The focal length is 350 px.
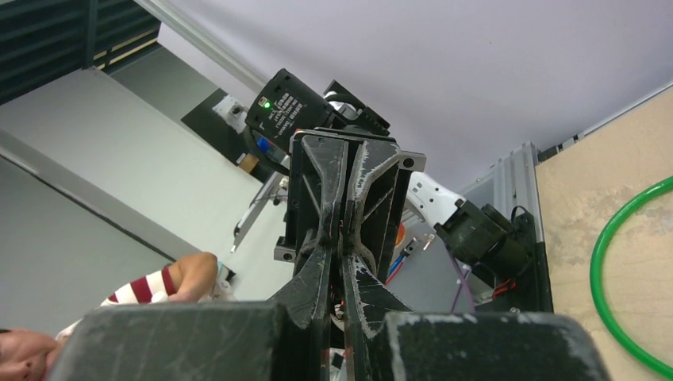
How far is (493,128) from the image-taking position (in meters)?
0.71

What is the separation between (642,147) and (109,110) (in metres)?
3.32

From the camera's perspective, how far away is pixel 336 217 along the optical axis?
4.73 inches

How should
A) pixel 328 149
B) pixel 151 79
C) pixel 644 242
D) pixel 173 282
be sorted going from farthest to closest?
pixel 151 79 > pixel 173 282 > pixel 644 242 > pixel 328 149

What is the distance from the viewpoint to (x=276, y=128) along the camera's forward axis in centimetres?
26.4

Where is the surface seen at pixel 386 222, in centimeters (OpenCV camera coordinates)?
(2.6, 1.6, 20.6)

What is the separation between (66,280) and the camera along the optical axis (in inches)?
90.26

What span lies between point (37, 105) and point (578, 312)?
11.110 ft

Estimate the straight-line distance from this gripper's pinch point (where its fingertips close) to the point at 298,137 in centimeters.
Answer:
7.7

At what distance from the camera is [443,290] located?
655 mm

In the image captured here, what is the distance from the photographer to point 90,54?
274.3 cm

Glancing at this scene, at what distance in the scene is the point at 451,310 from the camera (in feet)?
1.97

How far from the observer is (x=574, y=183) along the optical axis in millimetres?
553

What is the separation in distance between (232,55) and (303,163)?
690 mm

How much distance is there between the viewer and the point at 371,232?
0.20 m

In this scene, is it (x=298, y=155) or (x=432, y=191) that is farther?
(x=432, y=191)

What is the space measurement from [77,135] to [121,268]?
1.05 metres

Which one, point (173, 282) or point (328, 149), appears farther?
point (173, 282)

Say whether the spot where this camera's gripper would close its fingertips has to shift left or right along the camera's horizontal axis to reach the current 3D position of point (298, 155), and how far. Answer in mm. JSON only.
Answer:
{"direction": "left", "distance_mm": 23}

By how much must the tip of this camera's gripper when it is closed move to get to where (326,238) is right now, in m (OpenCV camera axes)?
(-0.004, -0.011, -0.025)

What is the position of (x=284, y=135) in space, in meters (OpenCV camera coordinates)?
(-0.045, -0.046, 0.266)

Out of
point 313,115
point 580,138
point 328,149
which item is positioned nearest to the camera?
point 328,149

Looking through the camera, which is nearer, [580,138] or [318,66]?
[580,138]

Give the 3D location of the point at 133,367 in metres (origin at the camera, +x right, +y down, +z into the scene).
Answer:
(-0.018, 0.015, 0.030)

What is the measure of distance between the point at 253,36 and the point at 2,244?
2598mm

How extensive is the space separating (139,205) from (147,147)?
53.4cm

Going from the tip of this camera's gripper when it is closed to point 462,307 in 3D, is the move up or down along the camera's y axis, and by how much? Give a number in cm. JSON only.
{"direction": "down", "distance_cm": 16.6}
